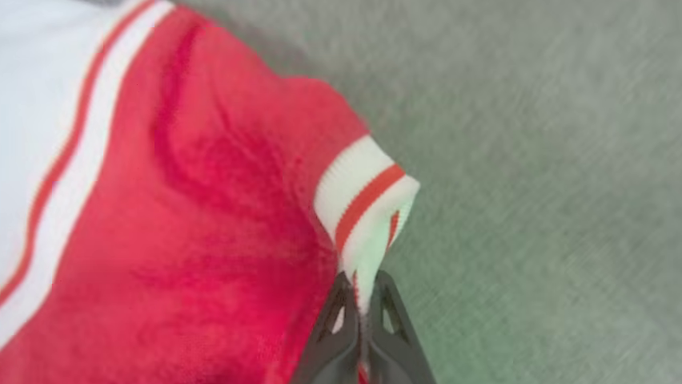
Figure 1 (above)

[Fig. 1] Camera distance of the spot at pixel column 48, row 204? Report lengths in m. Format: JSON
{"result_m": 0.118}
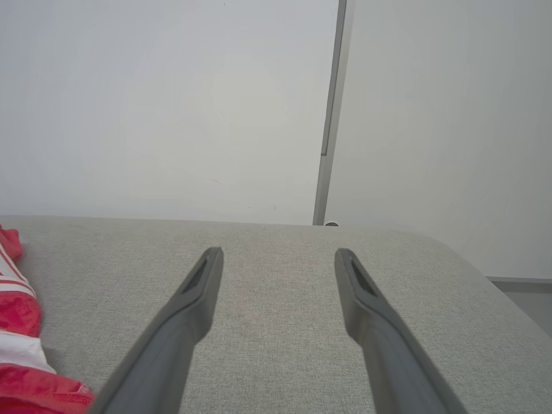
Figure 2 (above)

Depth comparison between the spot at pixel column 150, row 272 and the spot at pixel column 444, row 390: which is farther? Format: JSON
{"result": "spot at pixel column 150, row 272"}
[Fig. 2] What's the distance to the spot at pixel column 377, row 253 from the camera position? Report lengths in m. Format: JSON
{"result_m": 0.402}
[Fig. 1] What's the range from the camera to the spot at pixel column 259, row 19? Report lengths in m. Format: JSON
{"result_m": 0.126}
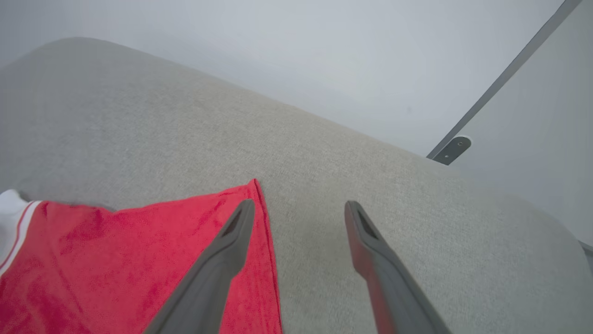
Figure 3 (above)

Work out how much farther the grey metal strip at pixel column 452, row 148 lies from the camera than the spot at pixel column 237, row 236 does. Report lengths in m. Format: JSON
{"result_m": 0.448}
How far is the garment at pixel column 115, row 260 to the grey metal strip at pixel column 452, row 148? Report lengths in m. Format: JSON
{"result_m": 0.648}
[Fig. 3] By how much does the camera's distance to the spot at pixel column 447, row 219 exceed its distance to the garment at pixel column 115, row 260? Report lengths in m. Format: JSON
{"result_m": 0.071}
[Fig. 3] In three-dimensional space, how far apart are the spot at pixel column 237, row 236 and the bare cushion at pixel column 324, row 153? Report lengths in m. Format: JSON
{"result_m": 0.269}
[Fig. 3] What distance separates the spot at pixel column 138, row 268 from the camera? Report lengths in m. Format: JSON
{"result_m": 0.229}
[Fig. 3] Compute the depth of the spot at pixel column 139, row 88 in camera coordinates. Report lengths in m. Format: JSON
{"result_m": 0.383}
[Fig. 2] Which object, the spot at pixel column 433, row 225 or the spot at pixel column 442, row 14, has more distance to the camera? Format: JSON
{"result": "spot at pixel column 433, row 225"}
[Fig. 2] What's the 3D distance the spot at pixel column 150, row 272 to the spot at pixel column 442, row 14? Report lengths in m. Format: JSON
{"result_m": 0.669}
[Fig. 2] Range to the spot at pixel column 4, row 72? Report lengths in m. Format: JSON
{"result_m": 0.518}
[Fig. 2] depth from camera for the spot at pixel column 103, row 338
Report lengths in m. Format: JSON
{"result_m": 0.251}
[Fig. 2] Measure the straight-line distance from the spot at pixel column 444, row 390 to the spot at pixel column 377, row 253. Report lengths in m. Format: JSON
{"result_m": 0.364}
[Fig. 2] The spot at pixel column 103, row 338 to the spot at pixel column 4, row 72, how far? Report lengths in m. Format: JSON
{"result_m": 0.591}
